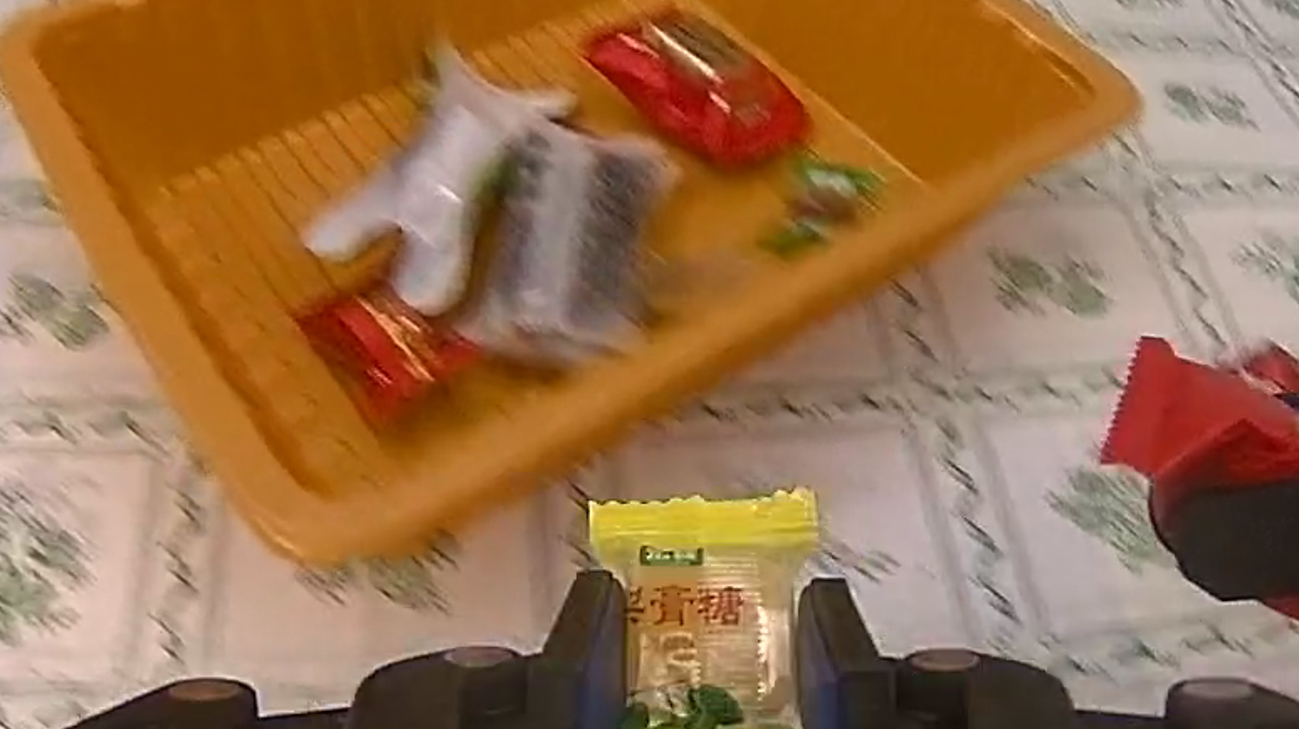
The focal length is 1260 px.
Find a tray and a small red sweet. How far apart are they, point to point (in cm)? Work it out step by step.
Tray: pixel (214, 96), depth: about 36.5 cm
Small red sweet: pixel (718, 103), depth: about 38.1 cm
Gap across the image: about 15.7 cm
Depth gap = 38.1 - 36.5 = 1.6 cm
Straight-line distance = sqrt(gap across the image^2 + depth gap^2) = sqrt(15.7^2 + 1.6^2) = 15.8 cm
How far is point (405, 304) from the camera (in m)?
0.33
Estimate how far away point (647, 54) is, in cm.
39.5
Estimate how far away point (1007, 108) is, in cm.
37.8
